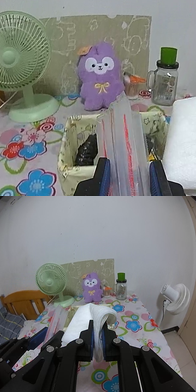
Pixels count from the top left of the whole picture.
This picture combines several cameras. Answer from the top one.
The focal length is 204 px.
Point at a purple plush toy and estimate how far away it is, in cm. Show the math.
Location: (99, 79)
Edge pixels: (79, 78), (121, 72)
Size in pixels = √((121 − 79)² + (78 − 72)²) = 42 px
True size ≈ 13.7 cm
Depth = focal length × true size ÷ size in pixels = 204 × 13.7 ÷ 42 = 66.5 cm
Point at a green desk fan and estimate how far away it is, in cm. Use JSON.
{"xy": [13, 76], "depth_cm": 44.9}
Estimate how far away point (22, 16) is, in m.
0.395
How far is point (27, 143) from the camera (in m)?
0.468
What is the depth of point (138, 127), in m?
0.142
